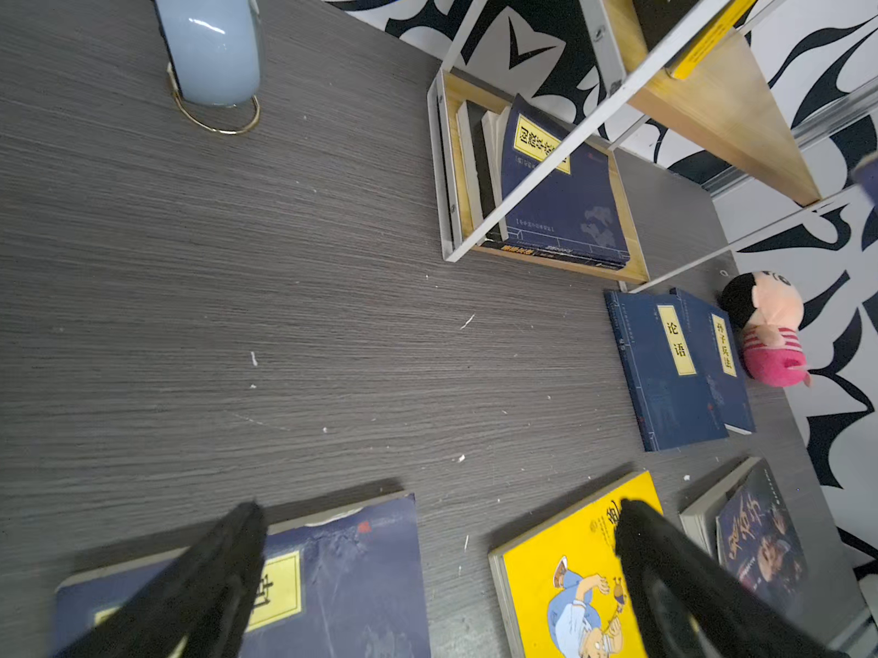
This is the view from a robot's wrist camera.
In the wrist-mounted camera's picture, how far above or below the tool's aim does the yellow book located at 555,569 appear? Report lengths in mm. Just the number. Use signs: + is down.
+221
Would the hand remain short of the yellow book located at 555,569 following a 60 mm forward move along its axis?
yes
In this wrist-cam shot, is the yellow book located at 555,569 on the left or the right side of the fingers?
right
